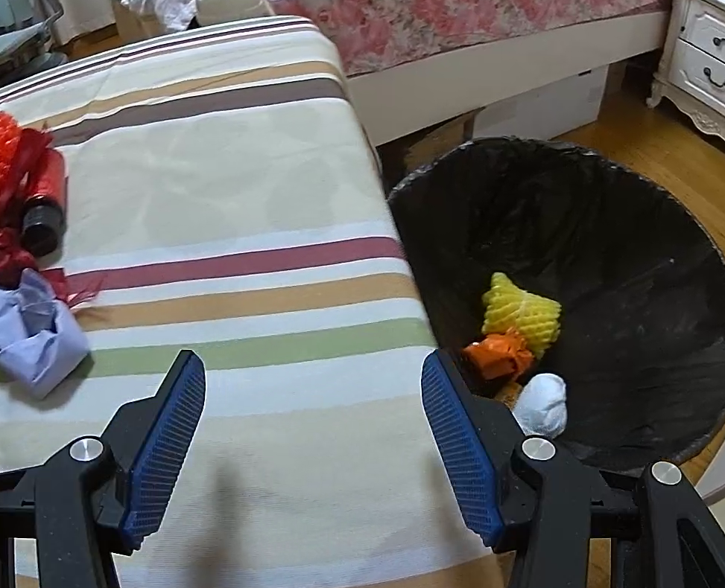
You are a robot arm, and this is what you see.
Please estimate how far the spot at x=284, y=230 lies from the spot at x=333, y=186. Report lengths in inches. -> Approximately 1.4 in.
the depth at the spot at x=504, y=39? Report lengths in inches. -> The camera is 33.3 in from the spot at x=504, y=39.
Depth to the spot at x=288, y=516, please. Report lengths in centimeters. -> Its depth is about 11.9 cm.
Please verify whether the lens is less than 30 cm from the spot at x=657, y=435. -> Yes
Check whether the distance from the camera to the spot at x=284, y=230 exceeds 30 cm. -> No
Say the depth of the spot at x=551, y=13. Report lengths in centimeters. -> I'd estimate 86.3 cm.
